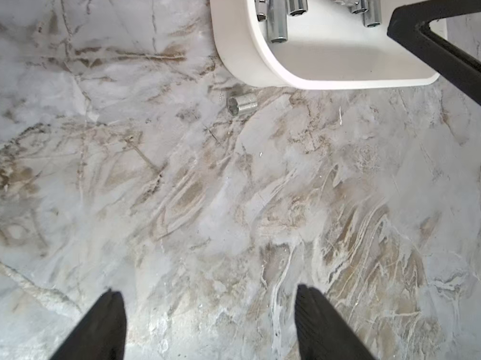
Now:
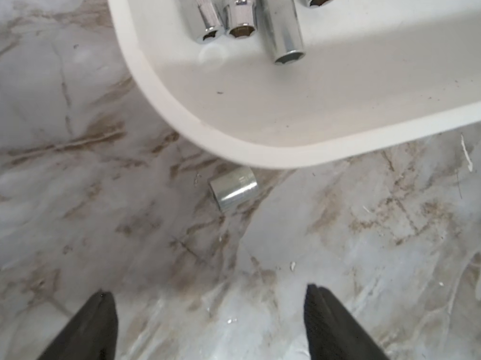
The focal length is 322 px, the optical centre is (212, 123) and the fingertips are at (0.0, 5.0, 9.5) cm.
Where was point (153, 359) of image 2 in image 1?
[188, 191]
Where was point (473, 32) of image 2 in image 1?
[353, 55]
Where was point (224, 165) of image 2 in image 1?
[235, 92]
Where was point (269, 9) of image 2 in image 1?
[273, 9]
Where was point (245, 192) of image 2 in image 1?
[250, 108]
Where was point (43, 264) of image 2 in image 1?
[133, 126]
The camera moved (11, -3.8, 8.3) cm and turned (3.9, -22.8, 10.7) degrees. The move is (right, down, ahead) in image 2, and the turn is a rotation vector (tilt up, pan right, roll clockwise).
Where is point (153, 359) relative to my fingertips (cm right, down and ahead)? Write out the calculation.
In image 1: (188, 191)
Lens distortion: small
Without the rotation = (188, 191) rotated by (-3.9, 22.8, -10.7) degrees = (337, 210)
Shift in x = 337 − 153 = 184 px
Pixels from centre = 337 − 212 = 125 px
Depth = (focal length × move right − pixels from centre × move ahead) / shift = (322 × 11 − 125 × 8.3) / 184 = (3542 − 1037.5) / 184 = 2504.5 / 184 = 13.6 cm
Right of the camera ≈ -2.5 cm
Down from the camera ≈ 9.3 cm
Offset = (right, down, depth) − fingertips = (-2.5, 9.3, 13.6) − (0.0, 5.0, 9.5) = (-2.5, 4.3, 4.1) cm
Between the fingers? no
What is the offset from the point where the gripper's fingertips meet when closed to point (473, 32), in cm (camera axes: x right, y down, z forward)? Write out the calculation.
In image 1: (353, 55)
Lens distortion: small
Without the rotation = (353, 55) rotated by (-3.9, 22.8, -10.7) degrees = (524, 14)
Shift in x = 524 − 473 = 51 px
Pixels from centre = 524 − 212 = 312 px
Depth = (focal length × move right − pixels from centre × move ahead) / shift = (322 × 11 − 312 × 8.3) / 51 = (3542 − 2589.6) / 51 = 952.4 / 51 = 18.7 cm
Right of the camera ≈ 15.3 cm
Down from the camera ≈ -5.0 cm
Offset = (right, down, depth) − fingertips = (15.3, -5.0, 18.7) − (0.0, 5.0, 9.5) = (15.3, -10.0, 9.2) cm
Between the fingers? no
